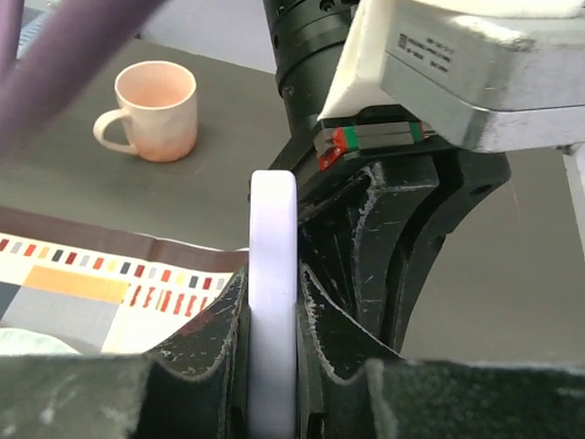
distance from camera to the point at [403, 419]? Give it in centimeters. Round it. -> The camera is 3 cm from the point at [403, 419].
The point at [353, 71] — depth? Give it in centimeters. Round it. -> Somewhere near 12 cm.
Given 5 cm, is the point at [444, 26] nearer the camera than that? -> no
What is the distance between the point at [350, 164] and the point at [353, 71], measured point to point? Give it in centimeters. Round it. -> Straight line: 3 cm.
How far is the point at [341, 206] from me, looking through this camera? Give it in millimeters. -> About 166 mm.
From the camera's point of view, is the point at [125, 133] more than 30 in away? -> no
